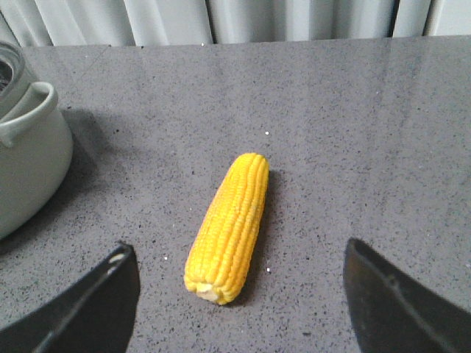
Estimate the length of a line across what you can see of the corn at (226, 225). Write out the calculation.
Real size ≈ 4.8 cm
Edges: (205, 218), (257, 235)
Size in pixels = √((257 - 205)² + (235 - 218)²) = 55 px
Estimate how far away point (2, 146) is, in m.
0.323
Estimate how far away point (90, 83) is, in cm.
59.7
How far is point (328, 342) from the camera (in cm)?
27.3
